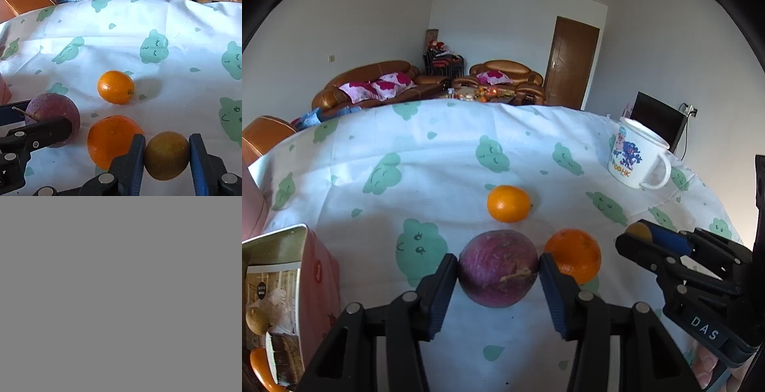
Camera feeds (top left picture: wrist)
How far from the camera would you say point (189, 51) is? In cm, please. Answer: ~27.1 cm
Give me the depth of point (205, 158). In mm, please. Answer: ~85 mm
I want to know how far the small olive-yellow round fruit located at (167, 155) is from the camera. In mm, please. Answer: ~103 mm
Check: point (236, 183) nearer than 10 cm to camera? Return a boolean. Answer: true
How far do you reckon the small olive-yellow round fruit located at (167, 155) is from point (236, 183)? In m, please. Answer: ~0.043 m
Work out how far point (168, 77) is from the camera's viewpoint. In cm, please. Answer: ~24.0 cm
